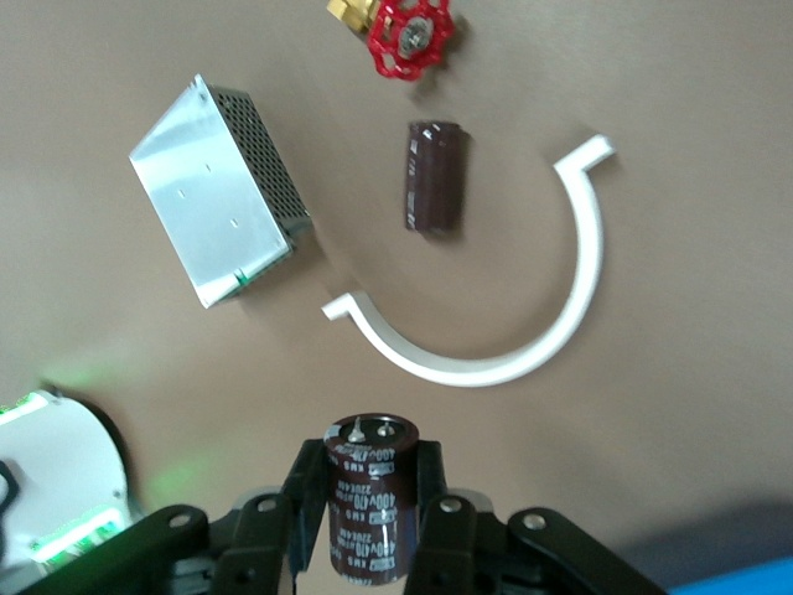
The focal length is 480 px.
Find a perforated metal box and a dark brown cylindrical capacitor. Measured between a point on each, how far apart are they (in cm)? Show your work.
Perforated metal box: at (207, 164), depth ~ 32.5 cm
Dark brown cylindrical capacitor: at (436, 143), depth ~ 26.6 cm
Gap in the image plane ~ 15.1 cm
Depth gap = 32.5 - 26.6 = 5.9 cm
Straight-line distance = sqrt(gap in the image plane**2 + depth gap**2) = sqrt(15.1**2 + 5.9**2) = 16.2 cm
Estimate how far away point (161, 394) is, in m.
0.465
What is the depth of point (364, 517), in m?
0.140
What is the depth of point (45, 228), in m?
0.490
